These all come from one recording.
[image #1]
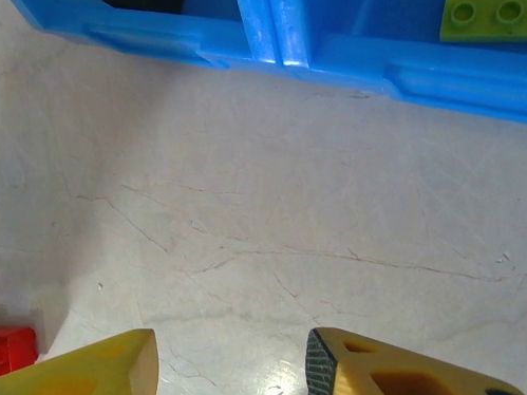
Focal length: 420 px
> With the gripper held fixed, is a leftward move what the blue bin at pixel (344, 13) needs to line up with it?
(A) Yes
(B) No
(A)
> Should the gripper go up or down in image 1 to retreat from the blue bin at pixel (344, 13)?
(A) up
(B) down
(B)
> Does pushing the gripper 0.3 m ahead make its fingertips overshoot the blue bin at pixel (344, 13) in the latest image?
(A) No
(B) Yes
(B)
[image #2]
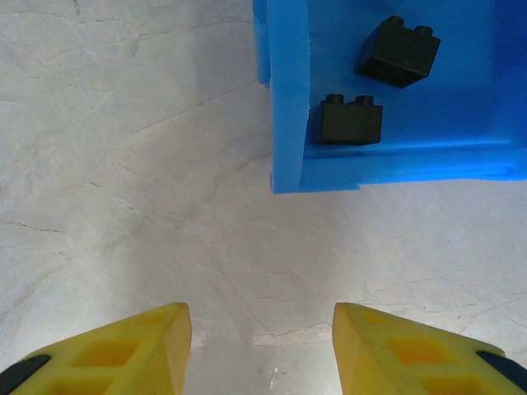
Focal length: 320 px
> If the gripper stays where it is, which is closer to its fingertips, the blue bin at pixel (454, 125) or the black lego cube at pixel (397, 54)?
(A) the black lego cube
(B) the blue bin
(A)
